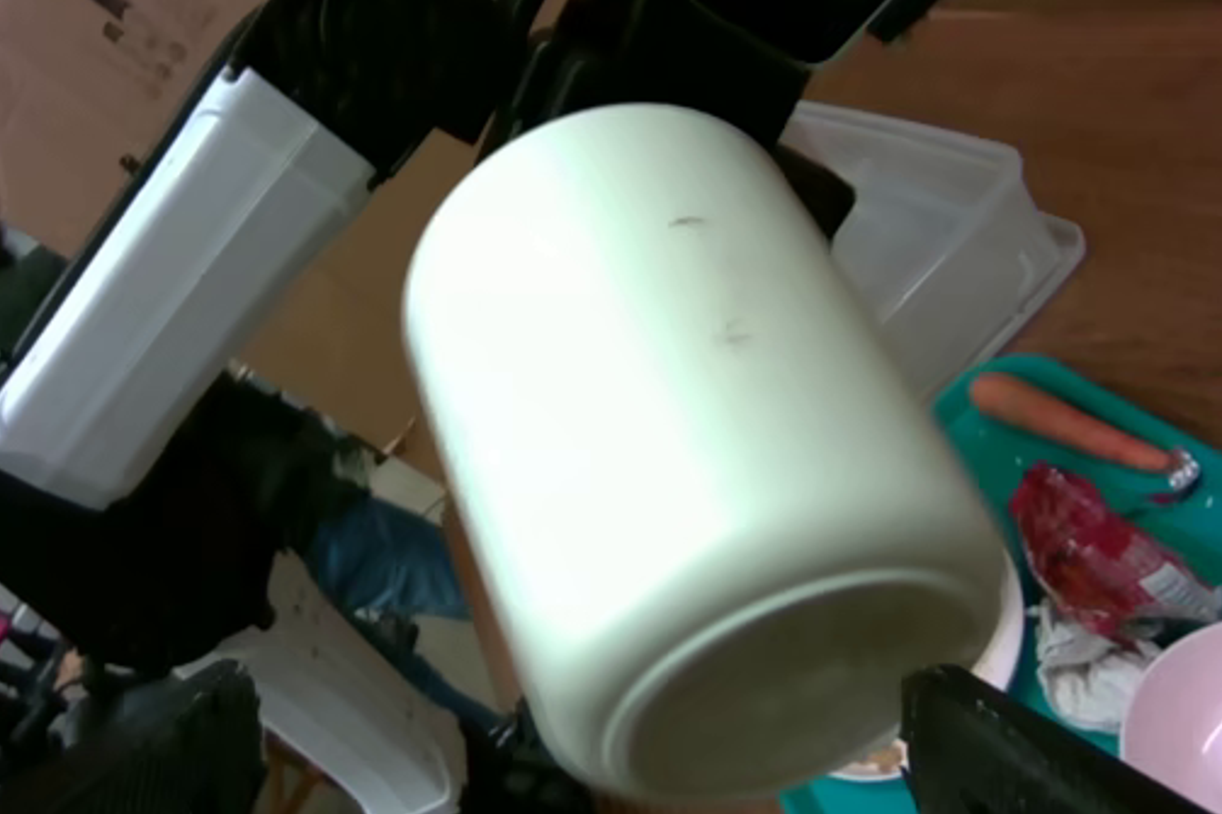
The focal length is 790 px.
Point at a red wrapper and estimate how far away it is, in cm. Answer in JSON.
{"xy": [1121, 586], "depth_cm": 39.2}
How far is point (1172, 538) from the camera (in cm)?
40.3
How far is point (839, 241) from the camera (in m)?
0.731
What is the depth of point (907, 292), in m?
0.491
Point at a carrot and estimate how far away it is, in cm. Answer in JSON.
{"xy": [1009, 399], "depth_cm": 48.8}
